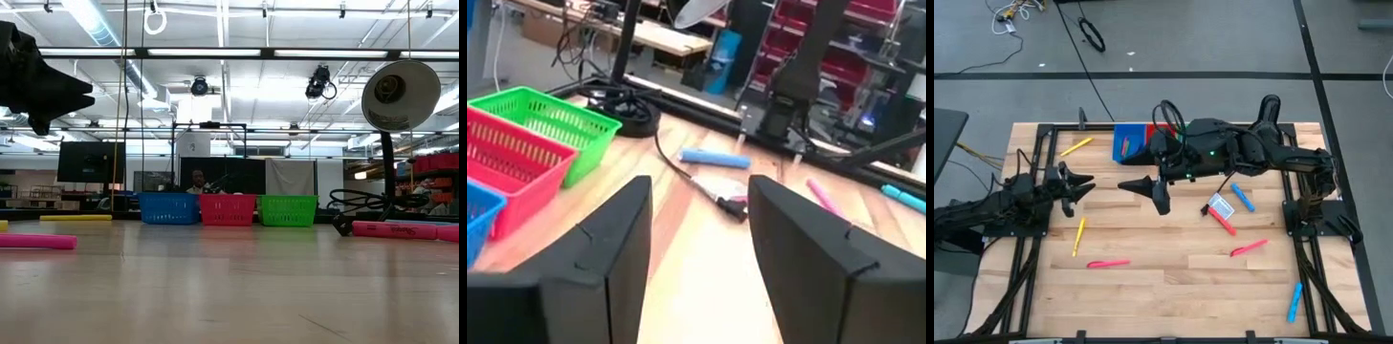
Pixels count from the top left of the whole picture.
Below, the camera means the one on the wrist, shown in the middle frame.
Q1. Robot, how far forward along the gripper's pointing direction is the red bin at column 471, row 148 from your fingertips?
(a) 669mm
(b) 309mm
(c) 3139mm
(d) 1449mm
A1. (b)

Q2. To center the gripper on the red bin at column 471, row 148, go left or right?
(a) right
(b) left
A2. (b)

